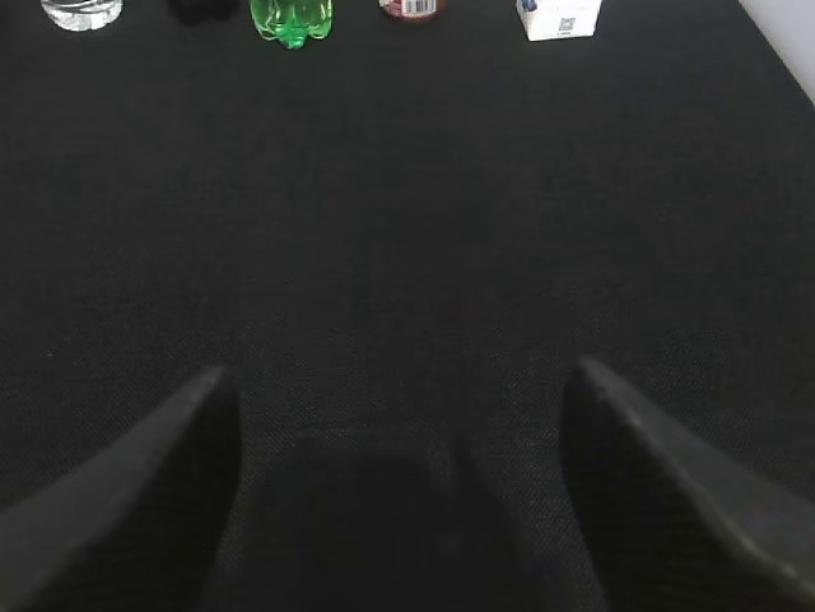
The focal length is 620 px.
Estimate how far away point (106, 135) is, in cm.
39.8
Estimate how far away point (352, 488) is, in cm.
26.1
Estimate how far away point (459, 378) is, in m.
0.291
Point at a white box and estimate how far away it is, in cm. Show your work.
Position in the image: (550, 19)
Edge pixels: (522, 20), (596, 20)
Span in pixels = 596 - 522 = 74 px
True span ≈ 5.2 cm
Distance from the camera = focal length * true span / span in pixels = 620 * 5.2 / 74 = 43.6 cm
